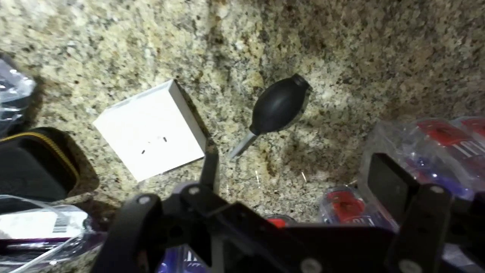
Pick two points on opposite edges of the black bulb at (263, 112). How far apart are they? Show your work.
True size ≈ 4.7 cm
Opposite edges: (256, 102), (277, 131)
Size in pixels = √((277 - 256)² + (131 - 102)²) = 36 px
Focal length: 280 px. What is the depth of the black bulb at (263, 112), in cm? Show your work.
Distance from the camera = focal length × true size / size in pixels = 280 × 4.7 / 36 = 36.6 cm
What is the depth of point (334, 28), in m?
0.346
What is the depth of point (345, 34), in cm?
35.1
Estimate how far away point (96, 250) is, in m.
0.456
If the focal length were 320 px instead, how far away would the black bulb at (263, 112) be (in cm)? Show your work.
Distance from the camera = focal length × true size / size in pixels = 320 × 4.7 / 36 = 41.8 cm
